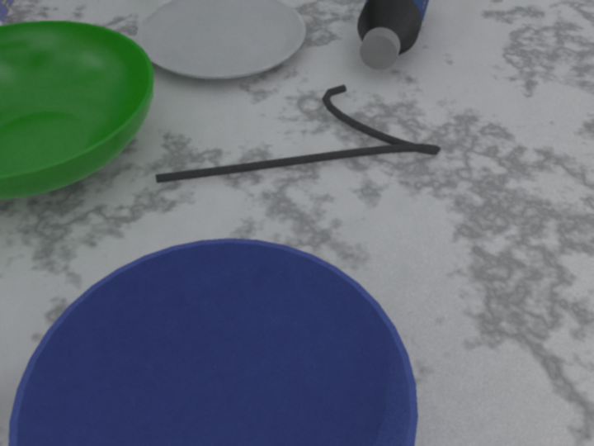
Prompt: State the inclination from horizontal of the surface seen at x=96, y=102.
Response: 29 deg

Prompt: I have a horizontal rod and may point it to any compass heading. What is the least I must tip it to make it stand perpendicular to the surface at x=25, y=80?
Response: 51 deg

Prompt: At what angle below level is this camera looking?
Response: 47 deg

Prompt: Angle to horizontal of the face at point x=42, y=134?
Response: 0 deg

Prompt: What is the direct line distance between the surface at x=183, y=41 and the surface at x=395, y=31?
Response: 18.5 cm

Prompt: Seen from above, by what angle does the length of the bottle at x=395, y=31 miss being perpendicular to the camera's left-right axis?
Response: 16 deg

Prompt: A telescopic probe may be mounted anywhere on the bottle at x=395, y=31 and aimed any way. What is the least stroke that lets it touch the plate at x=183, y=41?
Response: 4.5 cm

